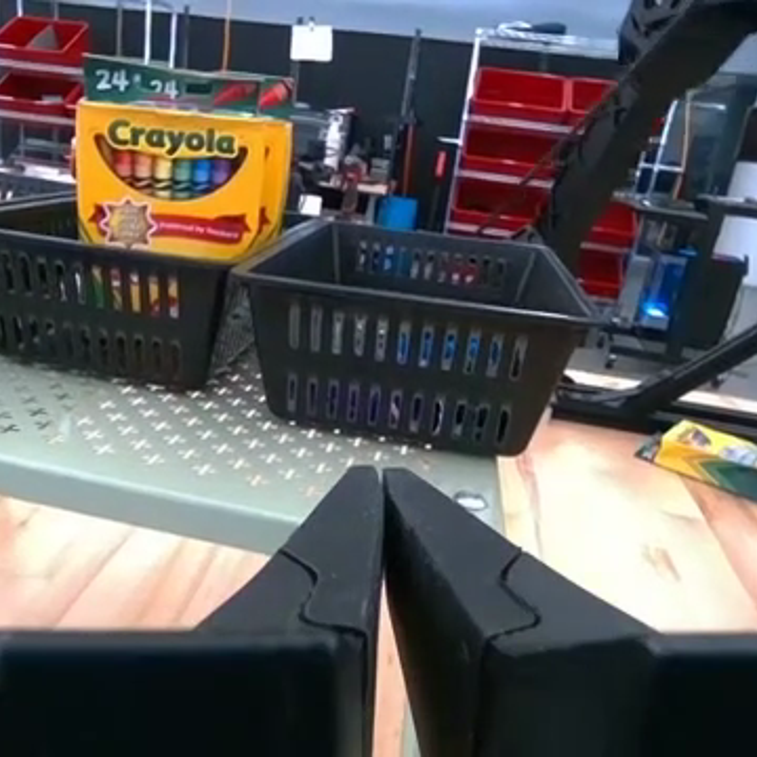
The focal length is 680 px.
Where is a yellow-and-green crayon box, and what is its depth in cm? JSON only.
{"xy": [177, 196], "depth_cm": 27.1}
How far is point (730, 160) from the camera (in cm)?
374.8
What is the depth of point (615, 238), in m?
3.912
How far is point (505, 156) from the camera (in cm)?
423.5
